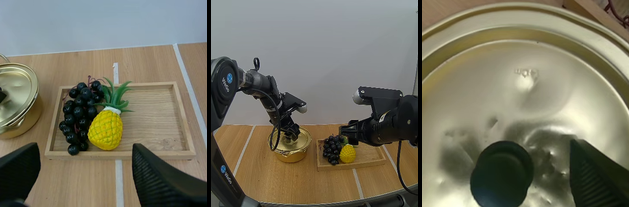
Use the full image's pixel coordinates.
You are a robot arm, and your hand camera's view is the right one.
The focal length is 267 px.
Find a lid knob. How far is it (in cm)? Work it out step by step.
Location: (501, 175)
Edge pixels: (475, 166), (528, 188)
Apparent span = sqrt((528 - 475)^2 + (188 - 166)^2) = 57 px
True span ≈ 2.4 cm
Distance = focal length * true span / apparent span = 267 * 2.4 / 57 = 11.2 cm
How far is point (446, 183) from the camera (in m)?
0.137
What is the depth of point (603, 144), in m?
0.132
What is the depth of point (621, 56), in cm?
13.2
